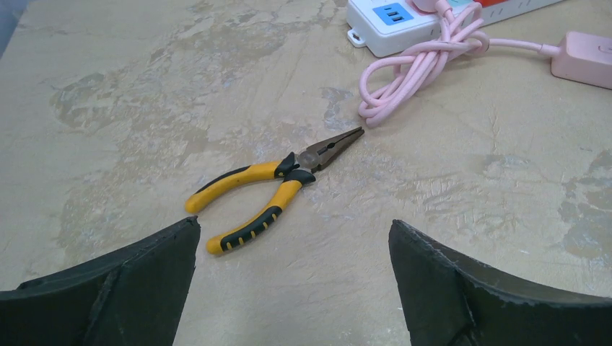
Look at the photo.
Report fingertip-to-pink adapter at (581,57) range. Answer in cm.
~34.1 cm
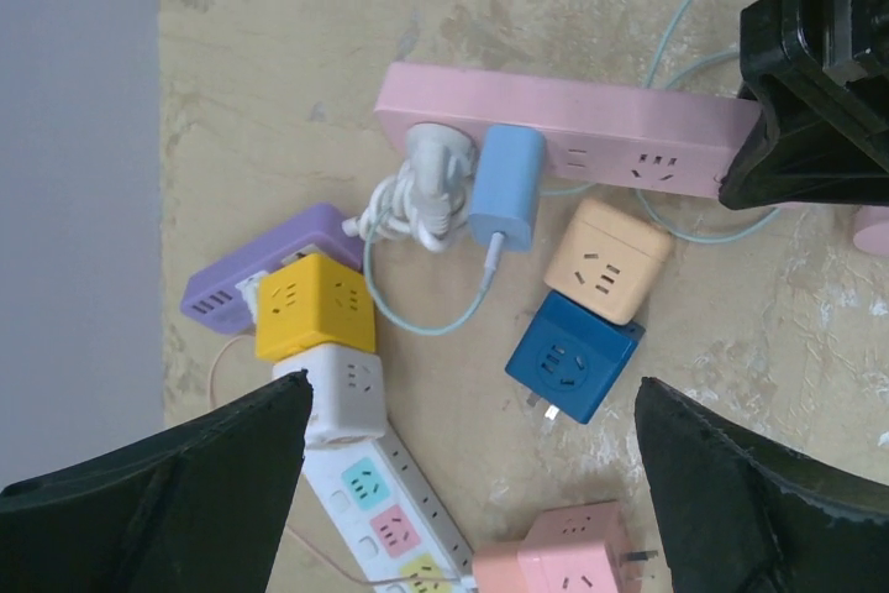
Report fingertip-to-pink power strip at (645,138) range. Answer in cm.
~13.1 cm
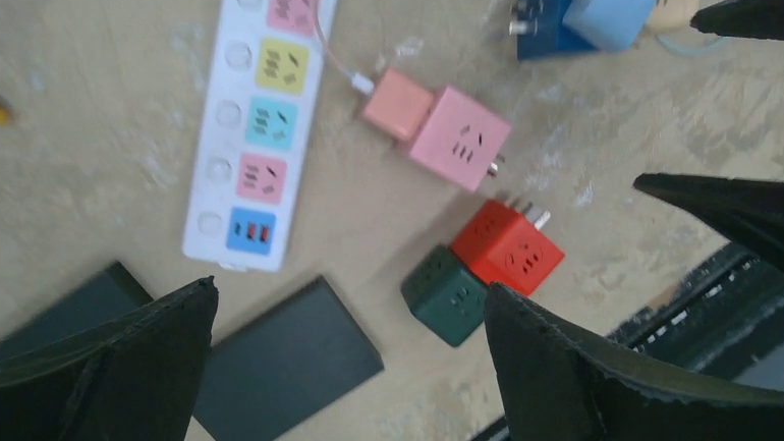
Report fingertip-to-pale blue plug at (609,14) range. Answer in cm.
~26.4 cm
